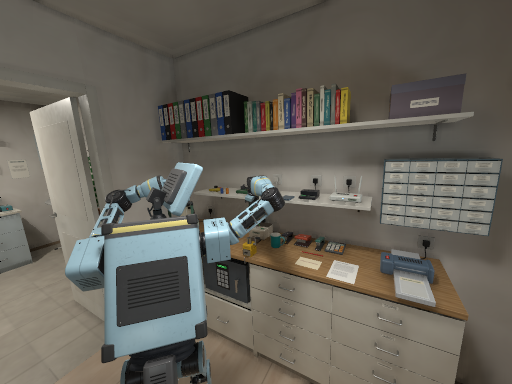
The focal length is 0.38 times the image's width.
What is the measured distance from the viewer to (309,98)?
4.300ft

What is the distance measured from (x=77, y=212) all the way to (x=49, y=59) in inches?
46.85

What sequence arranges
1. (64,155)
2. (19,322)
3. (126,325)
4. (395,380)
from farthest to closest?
(19,322)
(64,155)
(395,380)
(126,325)

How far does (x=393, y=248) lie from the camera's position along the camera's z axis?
4.807ft

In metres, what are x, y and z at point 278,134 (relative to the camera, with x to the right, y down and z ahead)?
(0.169, -0.431, 1.577)

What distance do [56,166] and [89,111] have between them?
782 mm

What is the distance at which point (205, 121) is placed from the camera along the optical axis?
5.634 ft

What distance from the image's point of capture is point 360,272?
1240 millimetres

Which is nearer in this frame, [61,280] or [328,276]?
[328,276]

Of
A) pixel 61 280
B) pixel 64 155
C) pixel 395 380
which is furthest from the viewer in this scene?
pixel 61 280

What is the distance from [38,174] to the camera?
3742 mm

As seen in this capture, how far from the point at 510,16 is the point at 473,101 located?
1.265 feet

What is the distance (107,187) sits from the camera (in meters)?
1.68

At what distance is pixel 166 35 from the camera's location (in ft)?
5.62

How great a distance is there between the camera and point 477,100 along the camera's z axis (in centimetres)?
113.0

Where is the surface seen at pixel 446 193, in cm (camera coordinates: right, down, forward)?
(103.5, 0.8, 114.4)

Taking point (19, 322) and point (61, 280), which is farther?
point (61, 280)

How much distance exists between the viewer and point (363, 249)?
1512 millimetres

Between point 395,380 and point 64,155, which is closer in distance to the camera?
point 395,380

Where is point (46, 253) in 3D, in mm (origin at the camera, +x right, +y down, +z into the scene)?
(-3608, 1059, 3625)

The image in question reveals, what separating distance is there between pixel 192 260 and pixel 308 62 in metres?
1.52

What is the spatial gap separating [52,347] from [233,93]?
8.620 feet

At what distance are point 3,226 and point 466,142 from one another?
518.7 centimetres
